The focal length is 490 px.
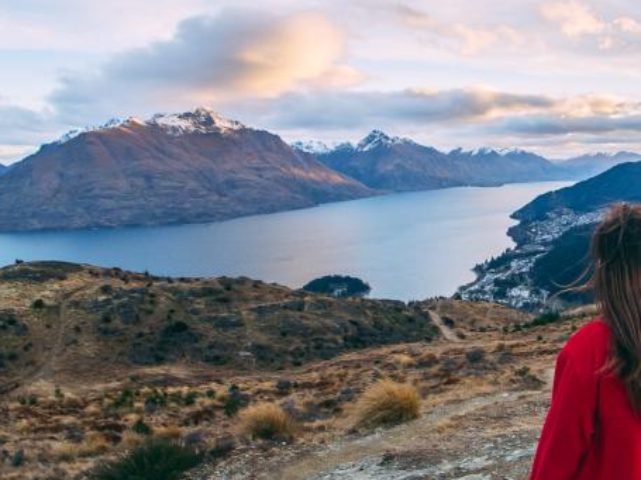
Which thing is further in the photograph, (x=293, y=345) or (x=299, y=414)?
(x=293, y=345)

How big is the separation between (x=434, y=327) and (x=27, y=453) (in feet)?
147

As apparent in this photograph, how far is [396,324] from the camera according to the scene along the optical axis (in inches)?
2003

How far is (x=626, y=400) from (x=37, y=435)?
1353 centimetres

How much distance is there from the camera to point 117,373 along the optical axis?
41.0m

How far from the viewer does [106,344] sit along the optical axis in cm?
4611

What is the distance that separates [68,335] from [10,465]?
38267mm

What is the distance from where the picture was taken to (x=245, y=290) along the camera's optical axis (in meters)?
57.3

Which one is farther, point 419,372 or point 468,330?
point 468,330

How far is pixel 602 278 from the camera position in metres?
1.16

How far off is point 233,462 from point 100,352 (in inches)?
1493

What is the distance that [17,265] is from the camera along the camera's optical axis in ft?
210

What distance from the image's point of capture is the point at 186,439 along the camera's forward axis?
425 inches

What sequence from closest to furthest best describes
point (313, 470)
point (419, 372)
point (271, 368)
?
point (313, 470) < point (419, 372) < point (271, 368)

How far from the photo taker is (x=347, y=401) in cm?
1293

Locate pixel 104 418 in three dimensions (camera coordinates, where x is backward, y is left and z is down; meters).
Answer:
(-14.38, 4.04, 4.06)

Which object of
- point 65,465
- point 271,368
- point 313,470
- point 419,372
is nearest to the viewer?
point 313,470

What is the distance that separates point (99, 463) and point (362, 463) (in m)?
4.69

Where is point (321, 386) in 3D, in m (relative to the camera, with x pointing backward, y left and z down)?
(-17.23, -0.70, 4.74)

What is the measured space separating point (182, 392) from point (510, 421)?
13.3 metres

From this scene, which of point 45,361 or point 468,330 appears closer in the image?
point 45,361

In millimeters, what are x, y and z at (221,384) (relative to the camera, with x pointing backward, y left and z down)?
(-24187, 2912, 6070)

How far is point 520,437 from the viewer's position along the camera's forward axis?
25.5 ft
